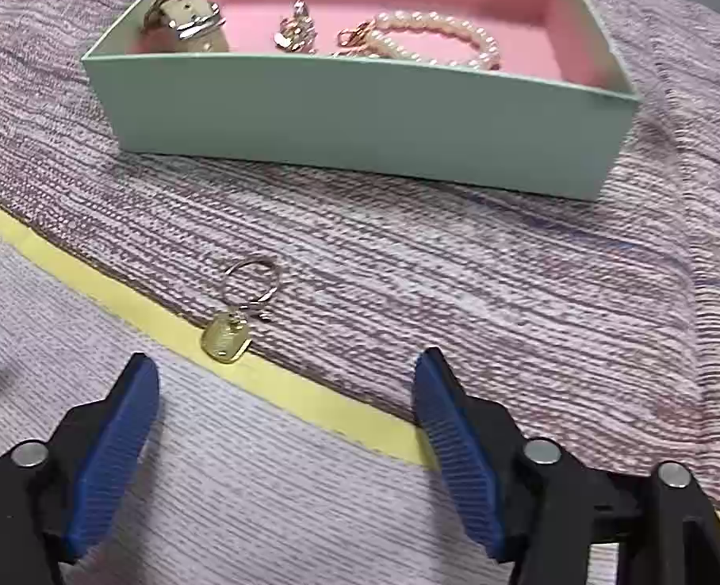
| distance between the surface at x=18, y=566 and the surface at x=38, y=254 | 14 centimeters |
| the surface at x=38, y=254 depth from viewpoint | 15 centimeters |
| the surface at x=345, y=514 range from camera | 11 centimeters |
| the surface at x=634, y=69 camera depth | 22 centimeters |
| foreground pick, the surface at x=18, y=566 vs the surface at x=389, y=430 | the surface at x=18, y=566 |
| the surface at x=345, y=514 ↔ the surface at x=634, y=69 distance | 25 centimeters |
| viewer distance to the surface at x=561, y=557 | 6 centimeters |
| point-to-point distance the surface at x=389, y=430–the surface at x=561, y=557 | 7 centimeters |
